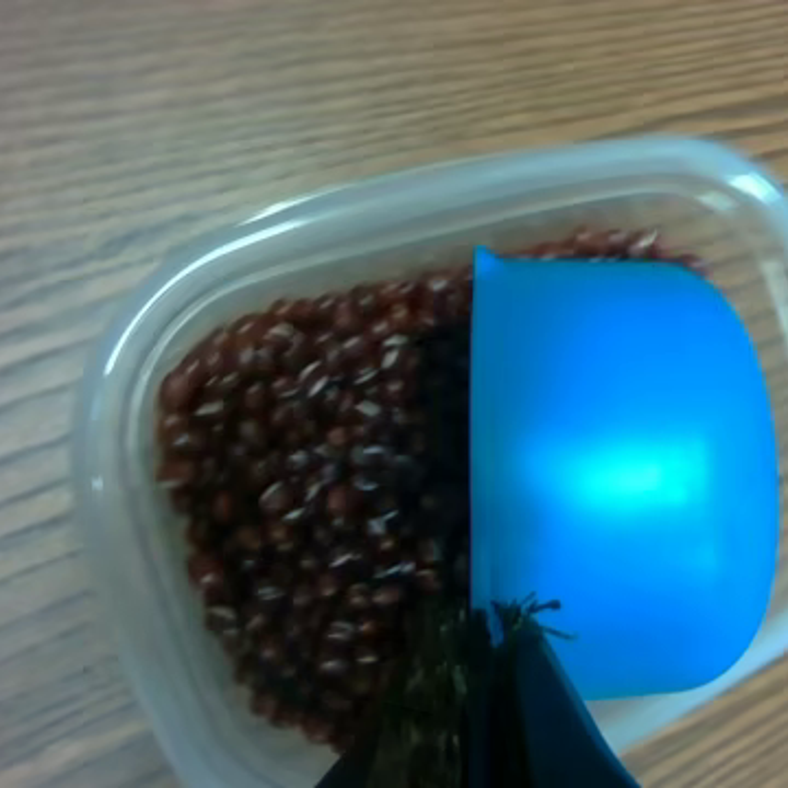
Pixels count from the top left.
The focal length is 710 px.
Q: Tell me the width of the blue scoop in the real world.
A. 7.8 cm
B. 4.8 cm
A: B. 4.8 cm
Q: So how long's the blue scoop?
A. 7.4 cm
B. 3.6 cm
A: A. 7.4 cm
